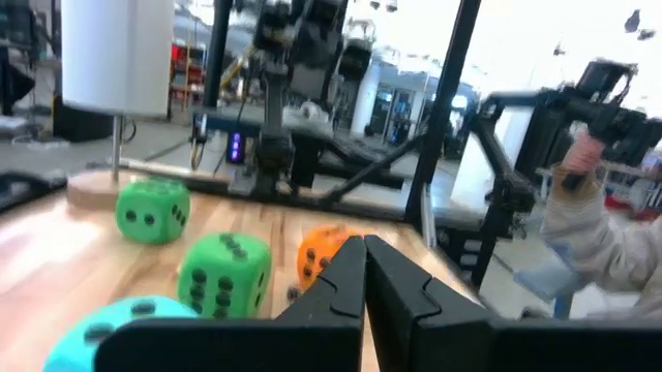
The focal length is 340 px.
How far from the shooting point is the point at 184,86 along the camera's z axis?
4505 mm

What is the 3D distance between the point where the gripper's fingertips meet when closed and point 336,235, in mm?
360

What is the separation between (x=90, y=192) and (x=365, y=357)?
53.1 centimetres

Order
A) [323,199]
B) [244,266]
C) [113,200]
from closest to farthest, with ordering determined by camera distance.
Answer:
[244,266]
[113,200]
[323,199]

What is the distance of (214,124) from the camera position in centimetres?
113.7

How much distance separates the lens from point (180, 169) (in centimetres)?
83.4

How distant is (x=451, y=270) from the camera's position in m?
0.63

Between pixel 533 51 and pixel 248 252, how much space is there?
14.722ft

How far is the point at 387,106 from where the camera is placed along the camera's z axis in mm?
4434

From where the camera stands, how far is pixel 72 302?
35.1cm

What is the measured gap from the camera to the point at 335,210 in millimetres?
800

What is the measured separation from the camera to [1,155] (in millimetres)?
3130

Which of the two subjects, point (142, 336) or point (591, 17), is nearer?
point (142, 336)

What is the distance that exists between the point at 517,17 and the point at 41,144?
18.135 ft

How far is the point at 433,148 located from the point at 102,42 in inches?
26.08

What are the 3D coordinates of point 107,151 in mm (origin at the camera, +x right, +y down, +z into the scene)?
(-2688, -447, 3935)

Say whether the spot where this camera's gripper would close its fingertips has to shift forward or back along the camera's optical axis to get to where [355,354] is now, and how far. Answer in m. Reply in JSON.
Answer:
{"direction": "back", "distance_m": 0.073}

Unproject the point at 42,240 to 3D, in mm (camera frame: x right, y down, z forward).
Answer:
(-395, 70, 450)

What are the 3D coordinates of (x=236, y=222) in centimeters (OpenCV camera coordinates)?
(-18.7, 6.4, 64.2)

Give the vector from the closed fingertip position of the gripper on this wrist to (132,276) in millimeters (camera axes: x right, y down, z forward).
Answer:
(-261, 90, 305)

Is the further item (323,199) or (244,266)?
(323,199)

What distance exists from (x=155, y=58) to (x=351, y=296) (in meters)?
0.66

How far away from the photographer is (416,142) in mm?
777

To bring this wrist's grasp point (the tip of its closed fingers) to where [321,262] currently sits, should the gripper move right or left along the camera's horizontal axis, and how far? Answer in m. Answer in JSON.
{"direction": "left", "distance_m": 0.027}

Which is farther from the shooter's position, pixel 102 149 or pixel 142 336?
pixel 102 149

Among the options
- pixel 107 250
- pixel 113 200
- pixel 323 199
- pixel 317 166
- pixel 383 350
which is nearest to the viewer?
pixel 383 350

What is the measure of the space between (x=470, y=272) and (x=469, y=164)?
285.0cm
